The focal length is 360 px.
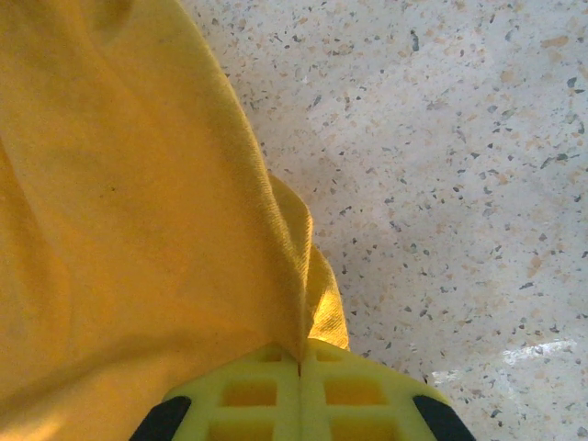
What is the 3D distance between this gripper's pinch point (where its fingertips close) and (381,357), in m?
0.07

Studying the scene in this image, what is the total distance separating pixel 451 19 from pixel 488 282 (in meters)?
0.10

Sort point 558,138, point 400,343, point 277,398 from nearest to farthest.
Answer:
point 277,398 < point 558,138 < point 400,343

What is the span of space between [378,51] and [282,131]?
49mm

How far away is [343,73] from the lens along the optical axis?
0.14 m

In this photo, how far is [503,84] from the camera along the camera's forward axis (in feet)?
0.41

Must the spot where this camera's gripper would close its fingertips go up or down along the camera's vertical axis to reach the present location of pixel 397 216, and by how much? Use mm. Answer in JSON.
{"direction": "up", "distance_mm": 38}

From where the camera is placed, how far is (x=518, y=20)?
0.12 meters

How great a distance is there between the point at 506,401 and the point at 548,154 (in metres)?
0.09

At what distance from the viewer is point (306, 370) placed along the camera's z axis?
0.239 ft

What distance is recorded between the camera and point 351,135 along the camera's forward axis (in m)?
0.14

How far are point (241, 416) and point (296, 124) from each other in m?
0.12

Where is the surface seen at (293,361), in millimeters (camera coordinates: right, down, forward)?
(0, 29, 77)

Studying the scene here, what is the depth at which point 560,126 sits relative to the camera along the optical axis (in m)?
0.12

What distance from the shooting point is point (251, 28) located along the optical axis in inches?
6.06

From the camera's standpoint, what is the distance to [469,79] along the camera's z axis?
0.13 m

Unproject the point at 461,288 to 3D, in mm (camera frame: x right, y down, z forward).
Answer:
(63, 25, 136)

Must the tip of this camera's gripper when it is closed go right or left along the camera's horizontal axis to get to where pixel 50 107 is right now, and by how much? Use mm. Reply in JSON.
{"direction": "left", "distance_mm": 118}

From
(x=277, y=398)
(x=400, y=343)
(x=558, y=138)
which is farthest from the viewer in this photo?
(x=400, y=343)

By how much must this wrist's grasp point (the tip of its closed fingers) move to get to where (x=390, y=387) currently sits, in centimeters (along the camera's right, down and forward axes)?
(1.6, -0.4, -2.7)

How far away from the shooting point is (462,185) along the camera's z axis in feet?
0.43

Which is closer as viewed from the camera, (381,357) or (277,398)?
(277,398)

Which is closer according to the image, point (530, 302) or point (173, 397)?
point (173, 397)

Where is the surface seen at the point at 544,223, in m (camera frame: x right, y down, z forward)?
(0.087, 0.000, 0.125)

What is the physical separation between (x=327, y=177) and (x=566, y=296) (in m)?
0.10

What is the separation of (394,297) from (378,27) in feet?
0.35

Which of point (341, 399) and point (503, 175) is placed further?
point (503, 175)
